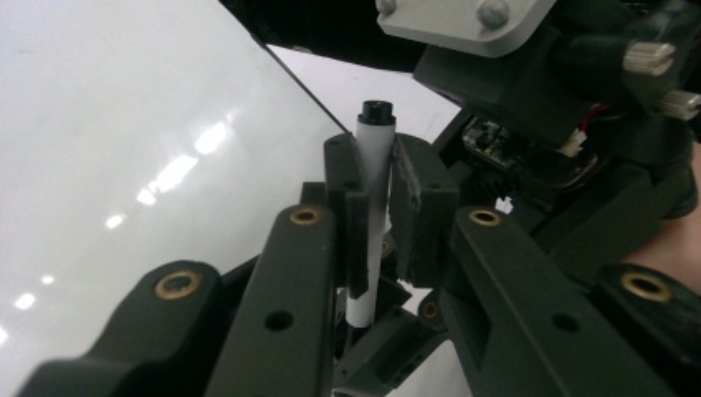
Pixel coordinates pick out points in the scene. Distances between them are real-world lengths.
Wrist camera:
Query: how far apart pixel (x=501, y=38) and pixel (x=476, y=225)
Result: 3.9 cm
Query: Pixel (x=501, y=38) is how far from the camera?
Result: 7.3 cm
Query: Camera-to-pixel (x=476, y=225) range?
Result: 7.2 cm
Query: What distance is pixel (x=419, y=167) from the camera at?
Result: 8.7 cm
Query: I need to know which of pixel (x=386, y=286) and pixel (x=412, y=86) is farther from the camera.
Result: pixel (x=412, y=86)
